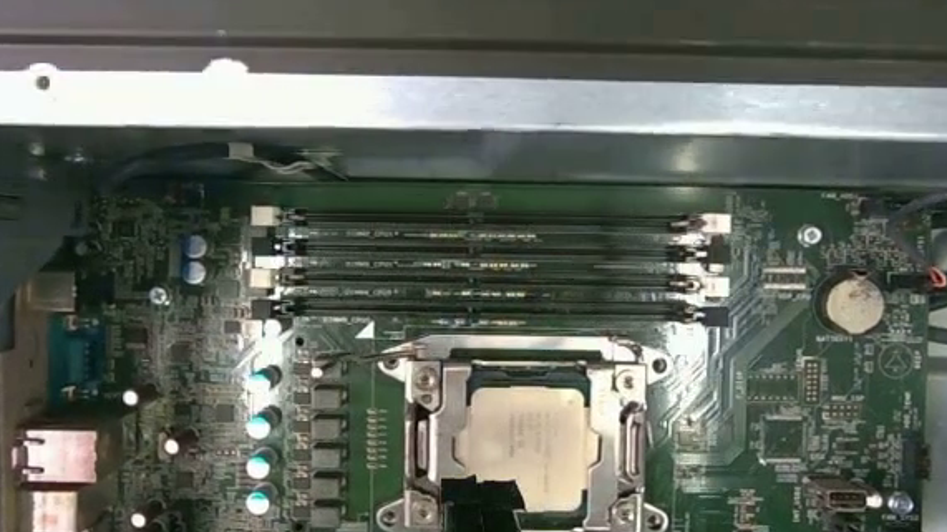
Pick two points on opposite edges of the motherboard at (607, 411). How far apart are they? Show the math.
Actual size ≈ 30.9 cm
Endpoints: (45, 412), (922, 411)
Size in pixels = √((922 − 45)² + (412 − 411)²) = 877 px
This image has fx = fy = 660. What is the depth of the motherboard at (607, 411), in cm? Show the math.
Distance = focal length × actual size / size in pixels = 660 × 30.9 / 877 = 23.3 cm
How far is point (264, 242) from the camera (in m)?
0.22
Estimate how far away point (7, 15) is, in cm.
8.2
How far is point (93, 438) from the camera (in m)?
0.21
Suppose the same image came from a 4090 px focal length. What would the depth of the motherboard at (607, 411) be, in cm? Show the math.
Distance = focal length × actual size / size in pixels = 4090 × 30.9 / 877 = 144.1 cm
